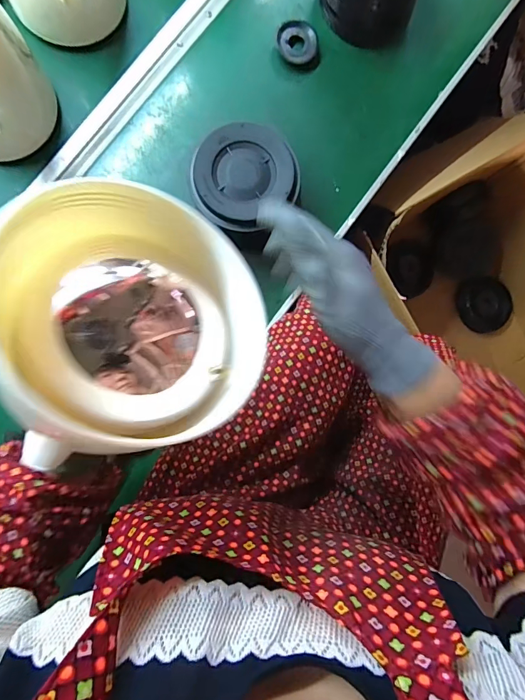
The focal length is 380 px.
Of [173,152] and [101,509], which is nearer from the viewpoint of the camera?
[101,509]

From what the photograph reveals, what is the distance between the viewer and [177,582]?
0.242 m

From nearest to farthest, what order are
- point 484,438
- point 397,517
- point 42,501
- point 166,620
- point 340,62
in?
point 166,620 < point 484,438 < point 42,501 < point 397,517 < point 340,62

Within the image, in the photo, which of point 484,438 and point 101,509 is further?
point 101,509

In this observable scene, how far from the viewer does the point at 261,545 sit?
0.265 m

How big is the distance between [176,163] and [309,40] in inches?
10.30

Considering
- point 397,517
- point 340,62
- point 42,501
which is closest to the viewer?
point 42,501

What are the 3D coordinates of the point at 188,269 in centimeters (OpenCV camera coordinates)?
(-5.1, -5.4, 25.8)

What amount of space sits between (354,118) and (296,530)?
23.09 inches

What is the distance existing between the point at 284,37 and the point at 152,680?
2.379ft

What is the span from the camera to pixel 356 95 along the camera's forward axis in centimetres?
59.3

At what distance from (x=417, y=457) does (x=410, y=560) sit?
8.0cm

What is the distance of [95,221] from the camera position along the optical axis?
0.217 m

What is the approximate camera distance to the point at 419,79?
0.599 metres

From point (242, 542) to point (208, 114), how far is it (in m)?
0.560

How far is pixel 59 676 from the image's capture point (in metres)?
0.165

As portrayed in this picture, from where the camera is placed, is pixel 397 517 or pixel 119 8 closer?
pixel 397 517

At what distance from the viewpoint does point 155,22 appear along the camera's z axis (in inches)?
21.96

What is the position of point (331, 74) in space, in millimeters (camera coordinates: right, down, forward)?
(105, -415, 587)

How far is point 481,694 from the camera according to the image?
0.643ft

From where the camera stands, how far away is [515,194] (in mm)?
883

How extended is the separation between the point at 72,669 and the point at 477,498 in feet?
0.912

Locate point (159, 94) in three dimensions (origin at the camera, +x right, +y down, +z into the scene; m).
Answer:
(-0.146, -0.359, 0.548)
